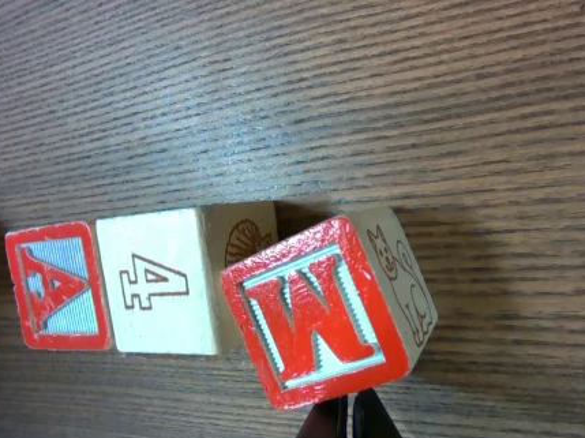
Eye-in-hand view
Estimate the cube @ (327,294)'s real width, not how big it looks in the image.
1) 3.3 inches
2) 1.5 inches
Answer:
2
